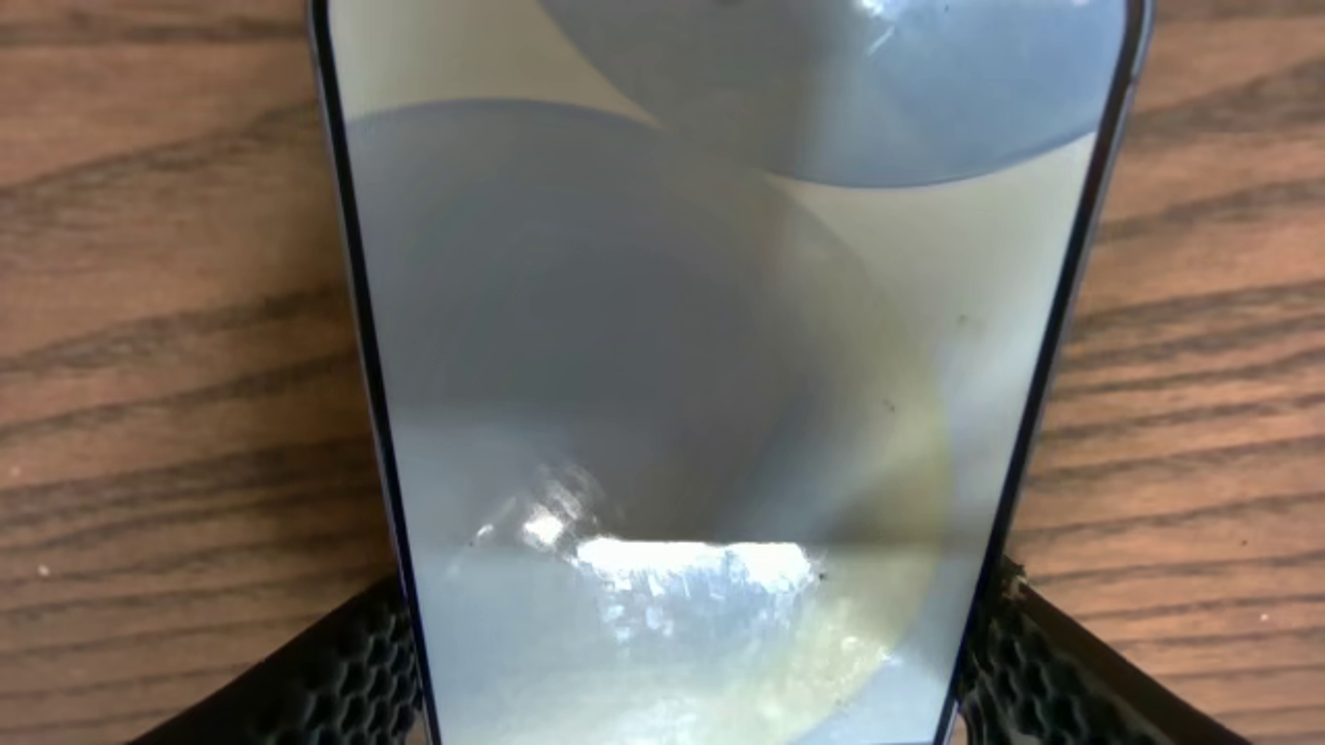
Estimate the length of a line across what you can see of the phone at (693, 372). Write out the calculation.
Physical span ≈ 7.5 cm
Opposite edges: (365, 372), (1048, 372)
Span in the image = 1048 - 365 = 683 px
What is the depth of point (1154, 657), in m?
0.101
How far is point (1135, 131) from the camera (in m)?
0.071
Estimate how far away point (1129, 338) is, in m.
0.080
